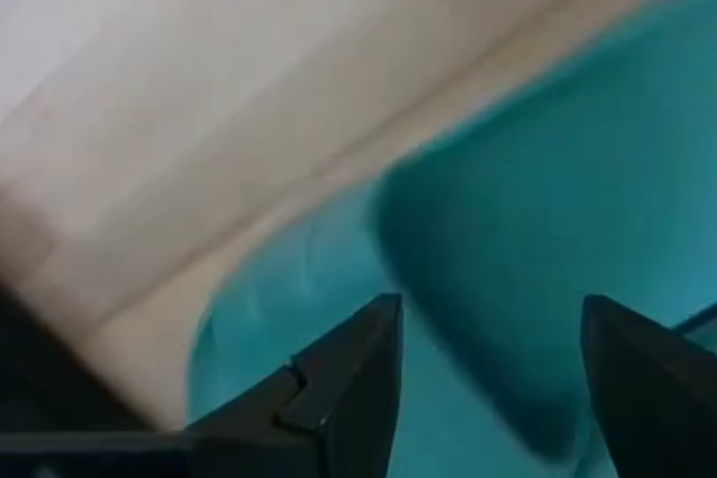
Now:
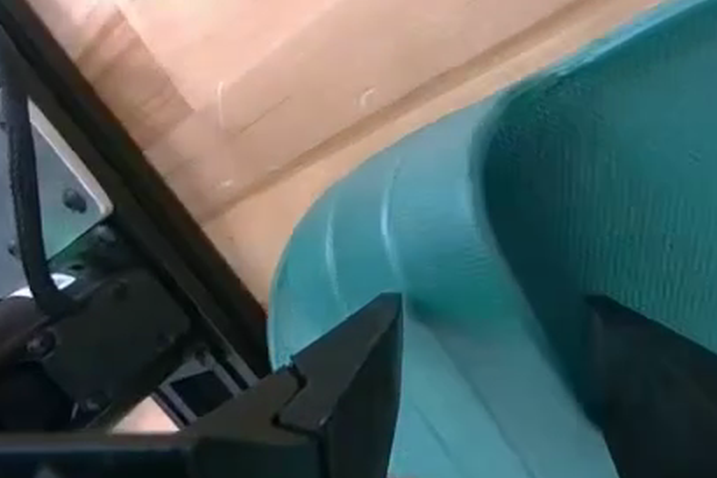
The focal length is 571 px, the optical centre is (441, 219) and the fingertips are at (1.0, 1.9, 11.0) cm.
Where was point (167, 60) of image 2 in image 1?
[34, 203]
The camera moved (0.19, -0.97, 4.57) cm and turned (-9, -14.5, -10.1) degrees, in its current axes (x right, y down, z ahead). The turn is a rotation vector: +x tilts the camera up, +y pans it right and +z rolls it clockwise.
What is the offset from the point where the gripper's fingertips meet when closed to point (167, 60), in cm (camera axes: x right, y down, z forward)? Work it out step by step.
Match in image 1: (34, 203)
Lens distortion: small
Without the rotation = (34, 203) rotated by (9, 14.5, 10.1) degrees = (230, 68)
Disparity in x = 230 − 167 = 63 px
Pixels from centre = 230 − 441 = -211 px
Depth = (focal length × move right − pixels from centre × move ahead) / disparity = (571 × 0.19 − (-211) × 4.57) / 63 = (108.49 − (-964.27)) / 63 = 1072.76 / 63 = 17.0 cm
Right of the camera = (x − centre x) × depth / focal length = (167 − 441) × 17.0 / 571 = -8.2 cm
Down from the camera = (y − centre y) × depth / focal length = (60 − 219) × 17.0 / 571 = -4.7 cm
Offset = (right, down, depth) − fingertips = (-8.2, -4.7, 17.0) − (1.0, 1.9, 11.0) = (-9.2, -6.6, 6.0) cm
If I closed now, would that point be between the fingertips? no
